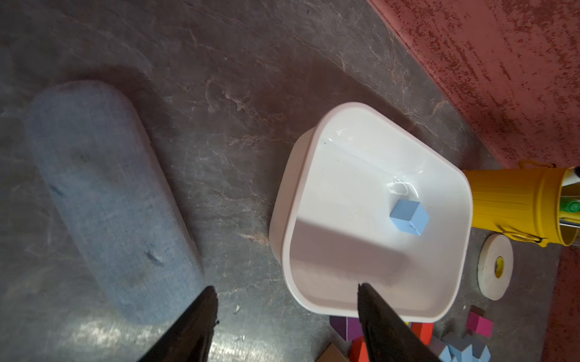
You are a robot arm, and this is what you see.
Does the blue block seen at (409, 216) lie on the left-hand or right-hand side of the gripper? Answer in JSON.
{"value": "right"}
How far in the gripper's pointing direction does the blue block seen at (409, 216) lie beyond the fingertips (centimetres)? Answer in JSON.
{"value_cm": 14.8}
